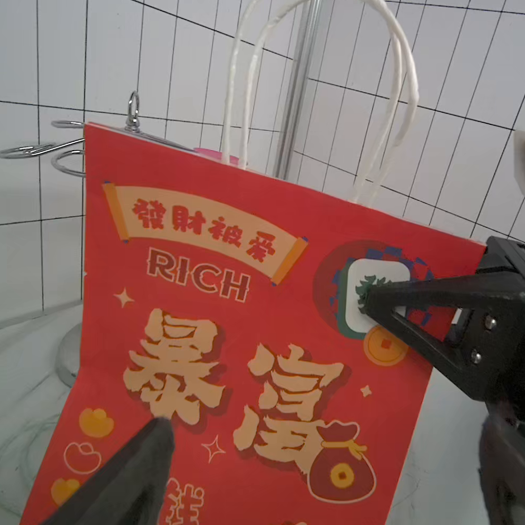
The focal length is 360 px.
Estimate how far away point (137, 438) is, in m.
0.08
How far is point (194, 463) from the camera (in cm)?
22.4
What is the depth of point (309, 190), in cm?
19.0
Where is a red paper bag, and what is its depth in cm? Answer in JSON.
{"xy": [232, 340], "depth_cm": 21.5}
